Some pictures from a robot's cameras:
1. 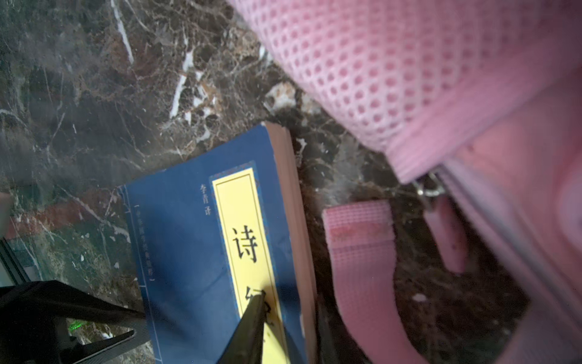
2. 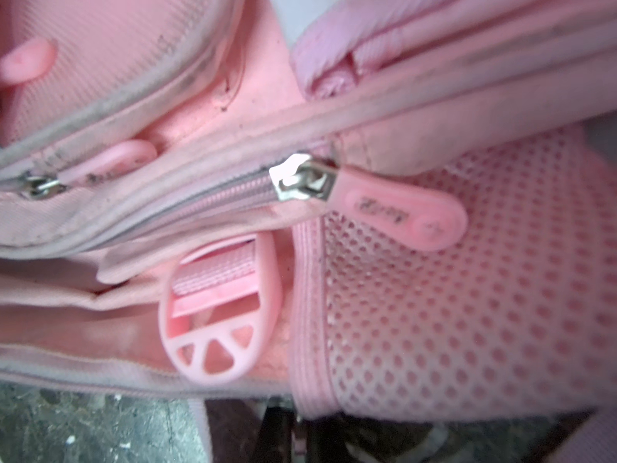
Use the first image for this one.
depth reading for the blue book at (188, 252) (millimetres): 118
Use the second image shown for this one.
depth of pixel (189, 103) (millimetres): 74
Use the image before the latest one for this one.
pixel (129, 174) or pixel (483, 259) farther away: pixel (129, 174)
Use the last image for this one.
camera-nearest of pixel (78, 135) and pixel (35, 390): pixel (78, 135)
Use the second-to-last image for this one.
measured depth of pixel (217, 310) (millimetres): 111
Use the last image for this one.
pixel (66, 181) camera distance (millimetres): 78
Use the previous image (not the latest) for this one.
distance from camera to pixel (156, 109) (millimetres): 136
